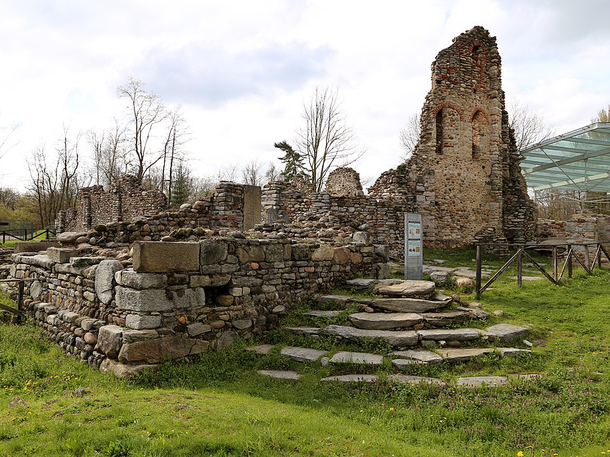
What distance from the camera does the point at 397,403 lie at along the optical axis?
4687mm

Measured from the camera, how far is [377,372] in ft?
18.1

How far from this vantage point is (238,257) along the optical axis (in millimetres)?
6786

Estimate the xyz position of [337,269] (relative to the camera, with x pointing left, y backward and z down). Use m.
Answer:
(-0.71, -9.08, 0.91)

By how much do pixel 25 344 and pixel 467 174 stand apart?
57.8 ft

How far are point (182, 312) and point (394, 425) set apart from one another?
3.32m

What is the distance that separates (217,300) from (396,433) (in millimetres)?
3546

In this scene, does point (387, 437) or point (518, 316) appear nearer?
point (387, 437)

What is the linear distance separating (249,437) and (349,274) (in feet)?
20.0

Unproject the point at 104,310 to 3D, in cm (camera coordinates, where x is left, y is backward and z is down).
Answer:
(305, -611, 125)

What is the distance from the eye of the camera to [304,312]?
7.59 m

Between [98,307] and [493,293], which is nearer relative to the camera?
[98,307]

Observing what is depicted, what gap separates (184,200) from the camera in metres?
29.8

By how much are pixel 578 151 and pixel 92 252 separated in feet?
66.9

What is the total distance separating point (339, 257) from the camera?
909 centimetres

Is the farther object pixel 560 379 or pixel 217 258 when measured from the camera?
pixel 217 258

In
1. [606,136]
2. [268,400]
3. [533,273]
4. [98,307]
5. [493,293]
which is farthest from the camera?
[606,136]

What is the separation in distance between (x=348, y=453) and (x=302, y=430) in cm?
51

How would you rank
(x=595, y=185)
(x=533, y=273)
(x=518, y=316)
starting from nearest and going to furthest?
(x=518, y=316), (x=533, y=273), (x=595, y=185)

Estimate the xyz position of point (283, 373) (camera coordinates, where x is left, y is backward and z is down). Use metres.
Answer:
(0.30, -5.56, 1.98)

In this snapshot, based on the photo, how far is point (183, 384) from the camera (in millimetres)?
5156

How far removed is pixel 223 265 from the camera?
653cm

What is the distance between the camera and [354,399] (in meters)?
4.77
